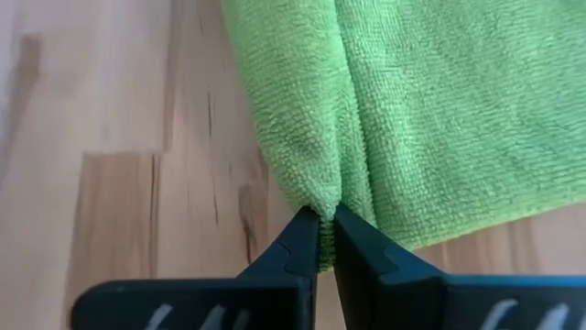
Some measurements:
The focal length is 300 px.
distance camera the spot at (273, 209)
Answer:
Looks like 4.6 inches.
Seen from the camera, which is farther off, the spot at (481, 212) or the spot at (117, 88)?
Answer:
The spot at (117, 88) is further away.
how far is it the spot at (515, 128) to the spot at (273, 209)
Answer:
About 3.8 inches apart.
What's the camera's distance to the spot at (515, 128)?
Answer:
The depth is 4.4 inches.
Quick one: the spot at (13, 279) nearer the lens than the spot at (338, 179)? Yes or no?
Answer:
no
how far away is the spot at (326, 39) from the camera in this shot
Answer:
Approximately 4.3 inches.
